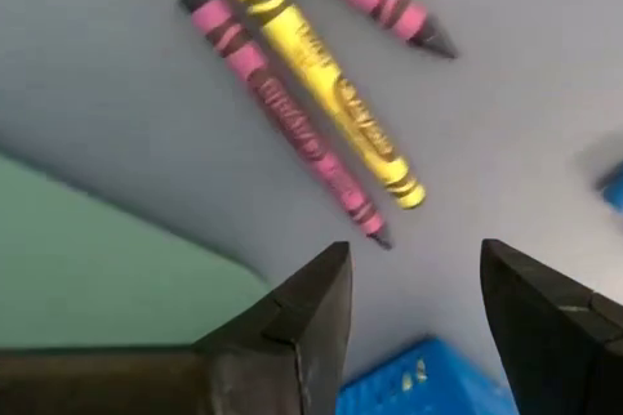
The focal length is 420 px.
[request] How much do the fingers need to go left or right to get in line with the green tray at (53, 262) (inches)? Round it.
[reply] Probably 4 in to the left.
